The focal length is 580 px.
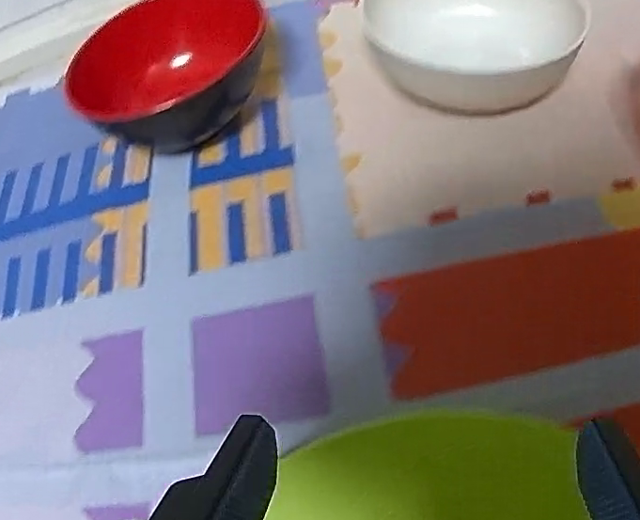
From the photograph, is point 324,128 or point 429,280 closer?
point 429,280

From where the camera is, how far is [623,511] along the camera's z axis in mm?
77

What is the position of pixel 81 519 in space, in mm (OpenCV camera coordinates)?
(-110, 111, 221)

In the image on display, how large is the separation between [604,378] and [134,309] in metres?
0.219

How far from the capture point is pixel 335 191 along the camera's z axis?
291 millimetres

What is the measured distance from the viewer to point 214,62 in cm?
33.3

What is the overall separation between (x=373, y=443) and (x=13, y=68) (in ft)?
1.241

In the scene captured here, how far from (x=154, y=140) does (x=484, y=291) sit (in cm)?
18.0

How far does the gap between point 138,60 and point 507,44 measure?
0.228 meters

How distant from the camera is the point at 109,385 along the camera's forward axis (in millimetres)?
255

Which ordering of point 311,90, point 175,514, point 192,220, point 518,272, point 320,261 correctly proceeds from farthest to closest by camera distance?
point 311,90, point 192,220, point 320,261, point 518,272, point 175,514

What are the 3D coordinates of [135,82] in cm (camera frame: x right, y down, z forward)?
(-11.6, -10.8, 33.1)

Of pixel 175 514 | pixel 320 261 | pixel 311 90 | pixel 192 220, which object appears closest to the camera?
pixel 175 514

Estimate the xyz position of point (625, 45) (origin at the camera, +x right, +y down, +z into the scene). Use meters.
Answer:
(0.194, -0.144, 0.320)

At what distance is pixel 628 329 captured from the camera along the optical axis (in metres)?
0.223

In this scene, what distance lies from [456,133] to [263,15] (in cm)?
12.1

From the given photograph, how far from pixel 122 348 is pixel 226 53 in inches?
7.08

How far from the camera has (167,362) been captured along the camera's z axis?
256 millimetres

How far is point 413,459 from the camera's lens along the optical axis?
19.5cm

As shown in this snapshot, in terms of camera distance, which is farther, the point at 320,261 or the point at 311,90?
the point at 311,90

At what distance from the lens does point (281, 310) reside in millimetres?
260

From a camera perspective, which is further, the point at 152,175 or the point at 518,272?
the point at 152,175

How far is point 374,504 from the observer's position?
195mm
